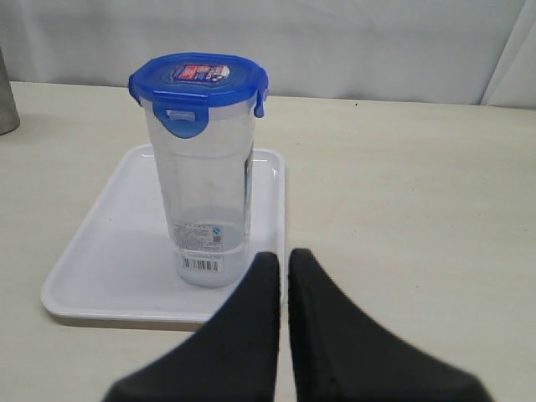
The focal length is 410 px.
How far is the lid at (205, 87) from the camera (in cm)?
26.2
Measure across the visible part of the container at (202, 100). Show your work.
Physical size ≈ 15.6 cm
Opposite edges: (178, 253), (202, 53)
Apparent size = sqrt((202 - 178)^2 + (253 - 53)^2) = 201 px
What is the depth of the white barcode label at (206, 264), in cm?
34.7
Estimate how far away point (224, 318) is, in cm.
7.9
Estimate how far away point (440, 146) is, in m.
0.573
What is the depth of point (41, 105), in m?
0.640
